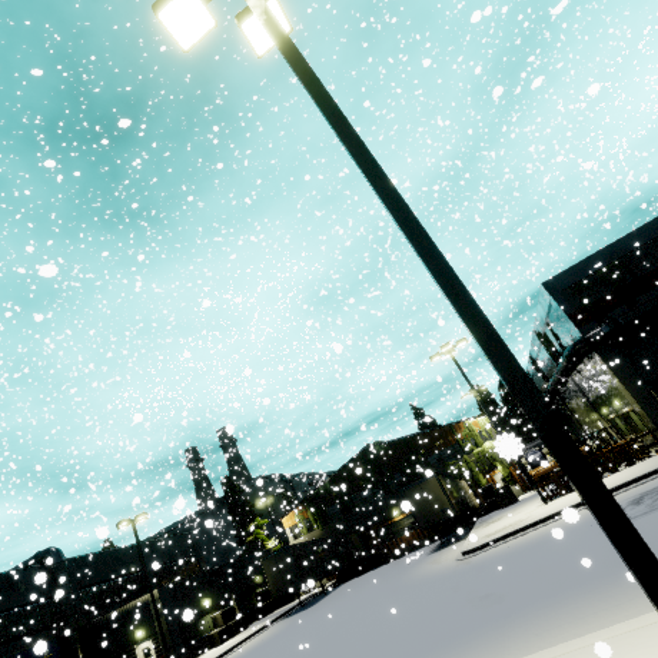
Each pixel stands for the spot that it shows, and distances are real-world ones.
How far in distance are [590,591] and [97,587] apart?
37.7m

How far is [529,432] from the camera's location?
7373cm

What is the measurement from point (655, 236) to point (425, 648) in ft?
87.8

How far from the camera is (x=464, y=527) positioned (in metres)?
41.8

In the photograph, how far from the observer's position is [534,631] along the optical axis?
29.0 feet

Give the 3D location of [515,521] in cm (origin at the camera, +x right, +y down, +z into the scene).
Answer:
(941, 989, 2384)

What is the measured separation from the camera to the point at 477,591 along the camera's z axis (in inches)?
553

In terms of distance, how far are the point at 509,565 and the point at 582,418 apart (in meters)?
32.6

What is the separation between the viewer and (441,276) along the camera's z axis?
421 centimetres

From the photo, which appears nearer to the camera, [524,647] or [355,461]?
[524,647]

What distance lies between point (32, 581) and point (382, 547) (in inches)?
1196

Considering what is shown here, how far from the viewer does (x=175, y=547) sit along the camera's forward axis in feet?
145

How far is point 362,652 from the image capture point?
12870 mm

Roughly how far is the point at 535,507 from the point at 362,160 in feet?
87.0

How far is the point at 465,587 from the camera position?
15.4 meters

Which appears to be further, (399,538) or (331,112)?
(399,538)

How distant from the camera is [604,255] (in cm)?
2857

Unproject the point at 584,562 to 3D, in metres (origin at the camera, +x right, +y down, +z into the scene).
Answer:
(5.14, 4.79, 9.59)

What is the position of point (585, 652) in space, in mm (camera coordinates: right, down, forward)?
(3494, 4468, 6425)

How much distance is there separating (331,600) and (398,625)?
17874 mm

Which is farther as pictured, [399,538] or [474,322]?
[399,538]

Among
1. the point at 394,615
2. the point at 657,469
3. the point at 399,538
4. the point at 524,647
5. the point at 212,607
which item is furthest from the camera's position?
the point at 399,538

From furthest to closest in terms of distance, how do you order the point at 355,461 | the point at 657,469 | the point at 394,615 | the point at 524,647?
the point at 355,461, the point at 657,469, the point at 394,615, the point at 524,647
